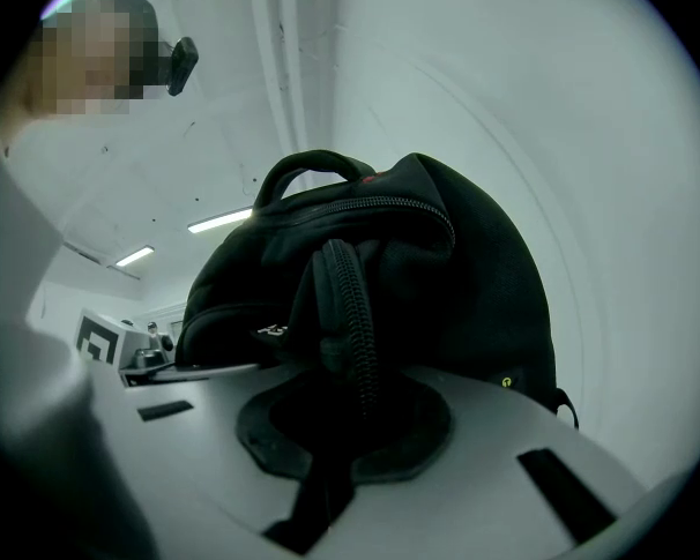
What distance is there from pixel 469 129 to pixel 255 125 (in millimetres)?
2266

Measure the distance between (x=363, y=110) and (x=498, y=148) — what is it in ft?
2.49

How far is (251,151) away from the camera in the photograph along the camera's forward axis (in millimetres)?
1735

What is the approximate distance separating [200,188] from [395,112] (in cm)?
292.3

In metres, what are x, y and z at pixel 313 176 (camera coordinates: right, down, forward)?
(-0.464, -1.305, 1.968)

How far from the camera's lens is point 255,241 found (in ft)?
0.42

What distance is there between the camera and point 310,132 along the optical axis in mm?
1398

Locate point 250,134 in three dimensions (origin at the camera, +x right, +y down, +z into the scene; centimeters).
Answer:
(-118.2, -168.4, 150.0)

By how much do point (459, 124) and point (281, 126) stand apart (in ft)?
5.12

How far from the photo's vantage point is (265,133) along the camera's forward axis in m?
1.56

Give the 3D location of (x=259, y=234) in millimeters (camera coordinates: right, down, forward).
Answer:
(-72, -35, 127)

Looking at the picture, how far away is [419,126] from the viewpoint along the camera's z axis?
369mm

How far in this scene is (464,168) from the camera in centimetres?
29.9

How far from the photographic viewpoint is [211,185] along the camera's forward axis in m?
1.98

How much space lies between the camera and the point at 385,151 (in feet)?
1.96

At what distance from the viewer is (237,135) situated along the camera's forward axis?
145.0 centimetres
